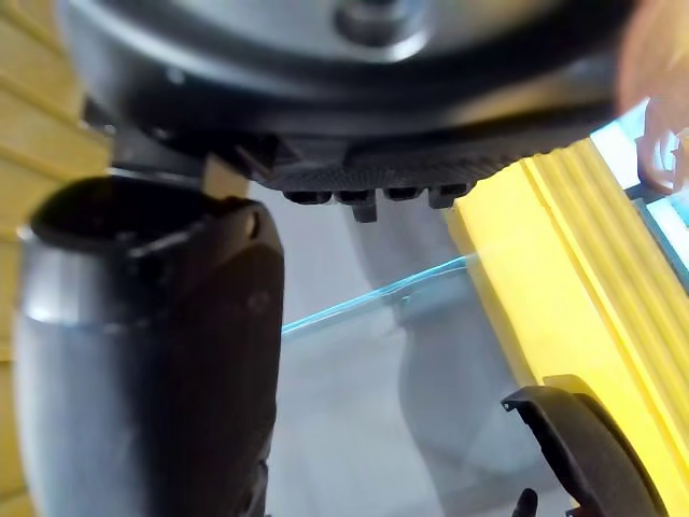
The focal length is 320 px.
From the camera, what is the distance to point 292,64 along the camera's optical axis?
4.5cm

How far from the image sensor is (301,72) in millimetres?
46

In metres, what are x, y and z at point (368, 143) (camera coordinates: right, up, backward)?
(0.003, 0.023, -0.058)

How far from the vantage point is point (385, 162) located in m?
0.064

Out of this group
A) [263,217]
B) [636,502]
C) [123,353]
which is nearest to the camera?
[123,353]

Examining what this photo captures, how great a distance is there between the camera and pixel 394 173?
0.229 ft

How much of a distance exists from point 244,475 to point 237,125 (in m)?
0.066

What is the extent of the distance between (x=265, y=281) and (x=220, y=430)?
0.088 ft

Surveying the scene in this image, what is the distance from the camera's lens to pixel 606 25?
0.139 ft

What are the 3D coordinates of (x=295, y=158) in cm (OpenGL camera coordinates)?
(-1.1, 2.1, -6.2)

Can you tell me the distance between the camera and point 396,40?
0.044m

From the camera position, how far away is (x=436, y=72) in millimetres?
46

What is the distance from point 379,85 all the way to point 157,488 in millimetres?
67

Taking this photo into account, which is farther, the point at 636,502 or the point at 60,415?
the point at 636,502

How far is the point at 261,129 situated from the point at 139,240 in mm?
26

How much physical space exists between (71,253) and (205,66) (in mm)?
31

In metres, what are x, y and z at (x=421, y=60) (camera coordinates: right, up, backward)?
(0.010, 0.030, -0.045)

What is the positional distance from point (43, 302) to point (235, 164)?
0.034 meters

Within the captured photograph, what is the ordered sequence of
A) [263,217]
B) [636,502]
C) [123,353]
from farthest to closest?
[636,502]
[263,217]
[123,353]

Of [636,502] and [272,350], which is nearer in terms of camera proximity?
[272,350]

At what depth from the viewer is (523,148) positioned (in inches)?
2.45

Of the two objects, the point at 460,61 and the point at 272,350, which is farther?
the point at 272,350

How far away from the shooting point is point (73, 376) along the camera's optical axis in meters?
0.042
